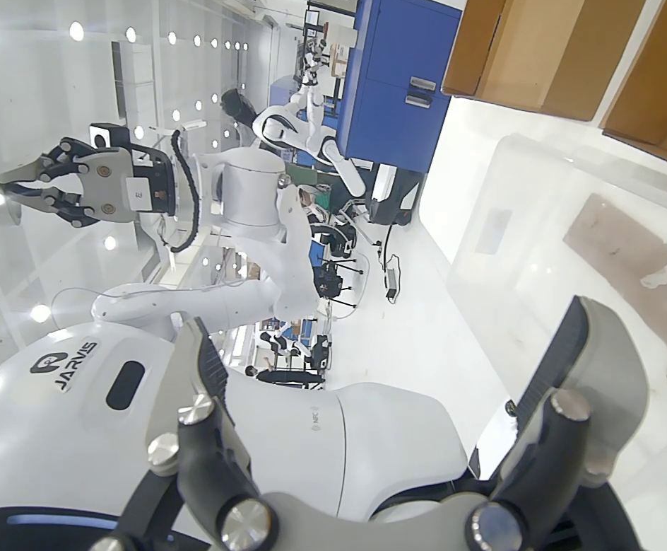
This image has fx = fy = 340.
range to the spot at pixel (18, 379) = 0.346 m
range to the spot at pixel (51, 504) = 0.284 m
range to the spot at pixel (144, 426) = 0.356 m
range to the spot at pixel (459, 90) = 0.600 m
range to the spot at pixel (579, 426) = 0.064 m
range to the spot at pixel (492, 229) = 0.402 m
